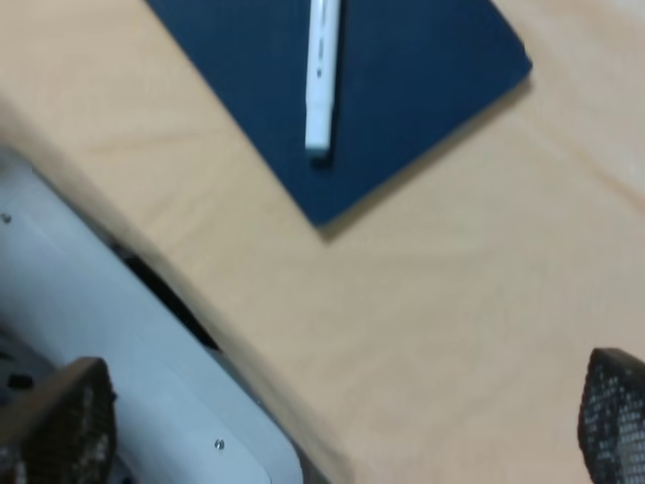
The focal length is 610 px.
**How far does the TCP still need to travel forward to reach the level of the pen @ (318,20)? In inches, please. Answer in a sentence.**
Along where the gripper points, the separation between its tips and the pen @ (318,20) is 10.3 inches.

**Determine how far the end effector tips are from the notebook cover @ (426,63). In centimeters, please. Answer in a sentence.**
From the fingertips, the distance to the notebook cover @ (426,63) comes to 26.9 centimeters.

